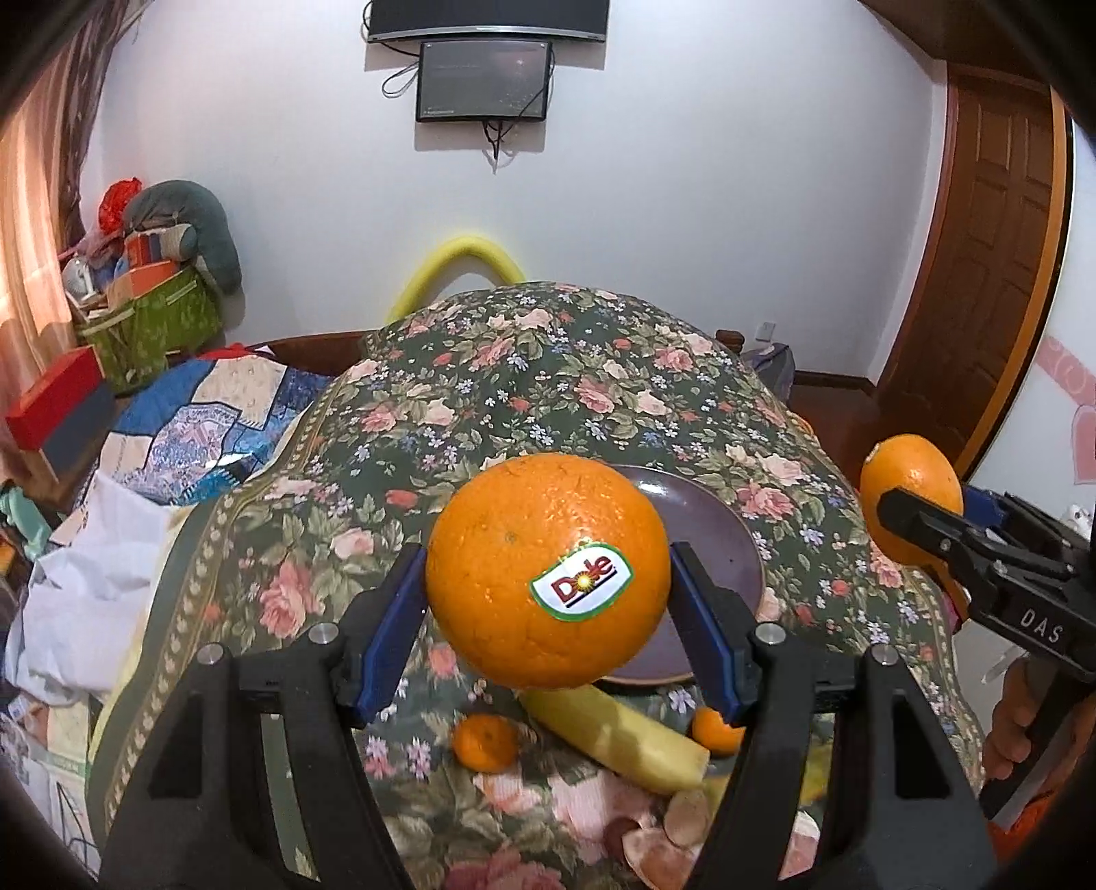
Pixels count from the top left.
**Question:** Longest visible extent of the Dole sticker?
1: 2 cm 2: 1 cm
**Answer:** 1

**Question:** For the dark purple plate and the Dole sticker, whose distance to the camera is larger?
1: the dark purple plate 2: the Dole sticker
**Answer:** 1

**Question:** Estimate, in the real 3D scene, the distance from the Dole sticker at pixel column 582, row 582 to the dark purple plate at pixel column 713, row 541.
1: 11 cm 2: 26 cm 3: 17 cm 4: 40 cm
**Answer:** 2

